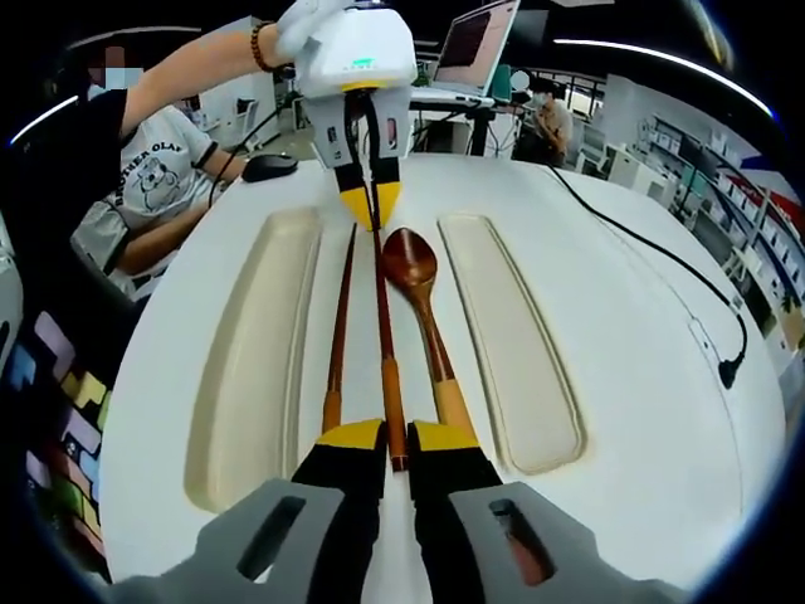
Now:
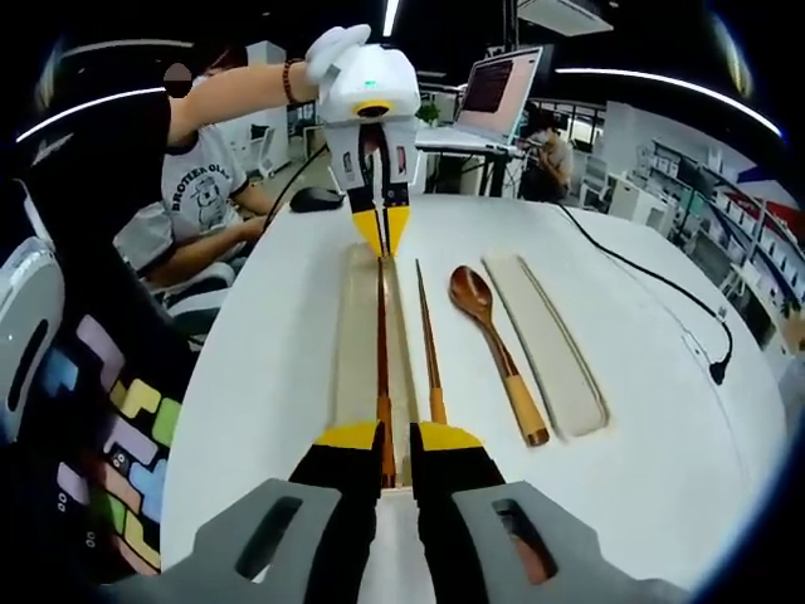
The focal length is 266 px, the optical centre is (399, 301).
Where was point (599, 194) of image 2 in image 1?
[597, 164]
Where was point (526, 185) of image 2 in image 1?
[520, 152]
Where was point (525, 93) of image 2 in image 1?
[501, 43]
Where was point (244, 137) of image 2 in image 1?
[230, 113]
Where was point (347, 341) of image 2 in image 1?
[250, 325]
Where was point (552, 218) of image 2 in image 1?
[540, 179]
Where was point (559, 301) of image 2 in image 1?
[532, 272]
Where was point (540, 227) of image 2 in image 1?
[525, 188]
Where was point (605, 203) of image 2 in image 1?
[603, 173]
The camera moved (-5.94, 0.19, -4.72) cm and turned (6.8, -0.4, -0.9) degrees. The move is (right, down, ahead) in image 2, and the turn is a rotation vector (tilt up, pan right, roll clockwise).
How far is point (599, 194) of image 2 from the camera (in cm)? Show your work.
Same point in image 1: (597, 164)
Lens distortion: too large to triangulate
Estimated depth ≈ 231.2 cm
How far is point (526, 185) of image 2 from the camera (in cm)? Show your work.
Same point in image 1: (520, 152)
Lens distortion: too large to triangulate
Estimated depth ≈ 188.7 cm
